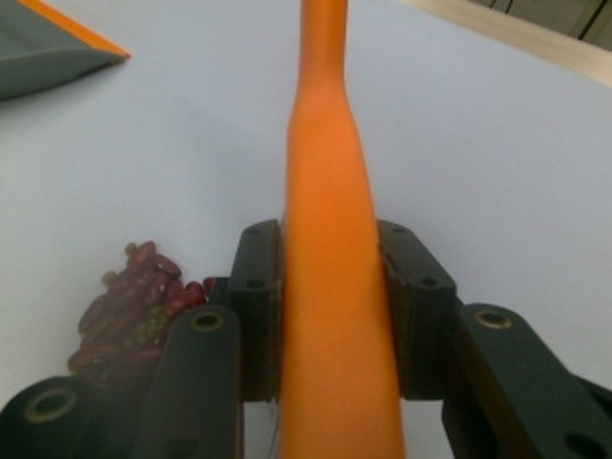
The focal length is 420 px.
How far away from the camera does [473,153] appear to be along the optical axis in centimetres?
22.8

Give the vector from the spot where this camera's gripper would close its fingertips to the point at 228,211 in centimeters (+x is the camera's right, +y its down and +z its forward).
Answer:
(-3.8, -1.5, 7.3)

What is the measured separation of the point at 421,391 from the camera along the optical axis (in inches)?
3.15

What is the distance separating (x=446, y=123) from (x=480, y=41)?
0.11m

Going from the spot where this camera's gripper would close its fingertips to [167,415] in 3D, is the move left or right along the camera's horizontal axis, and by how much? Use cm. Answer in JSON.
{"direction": "left", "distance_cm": 2.0}

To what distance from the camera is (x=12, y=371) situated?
13.5cm

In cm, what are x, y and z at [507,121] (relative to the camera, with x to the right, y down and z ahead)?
(11.8, -6.4, 24.9)

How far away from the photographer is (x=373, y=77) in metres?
0.26

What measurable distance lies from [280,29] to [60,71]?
0.478ft

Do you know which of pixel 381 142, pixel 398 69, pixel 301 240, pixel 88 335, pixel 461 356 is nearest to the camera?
pixel 461 356

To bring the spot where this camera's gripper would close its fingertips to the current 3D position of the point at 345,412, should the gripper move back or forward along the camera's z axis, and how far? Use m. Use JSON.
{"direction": "back", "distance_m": 0.042}

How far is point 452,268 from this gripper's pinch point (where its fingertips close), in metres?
0.09

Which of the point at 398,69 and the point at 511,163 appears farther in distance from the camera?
the point at 398,69

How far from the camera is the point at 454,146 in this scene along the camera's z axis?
0.23 m

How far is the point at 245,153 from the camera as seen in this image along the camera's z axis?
210 millimetres

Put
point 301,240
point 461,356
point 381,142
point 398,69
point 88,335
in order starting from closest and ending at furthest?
point 461,356 → point 301,240 → point 88,335 → point 381,142 → point 398,69

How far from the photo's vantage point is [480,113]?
25.1 cm

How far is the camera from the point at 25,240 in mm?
166

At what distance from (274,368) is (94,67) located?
23.2 centimetres

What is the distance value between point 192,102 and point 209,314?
18.8cm

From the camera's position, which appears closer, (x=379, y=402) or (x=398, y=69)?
(x=379, y=402)

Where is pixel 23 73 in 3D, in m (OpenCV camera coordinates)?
(-0.148, -0.082, 0.209)

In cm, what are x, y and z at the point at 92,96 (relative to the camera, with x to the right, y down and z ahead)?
(-12.0, -7.5, 22.6)

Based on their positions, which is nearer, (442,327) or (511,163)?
(442,327)

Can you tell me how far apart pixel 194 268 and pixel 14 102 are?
0.494 feet

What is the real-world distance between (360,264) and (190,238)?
10.6cm

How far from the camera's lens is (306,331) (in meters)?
0.08
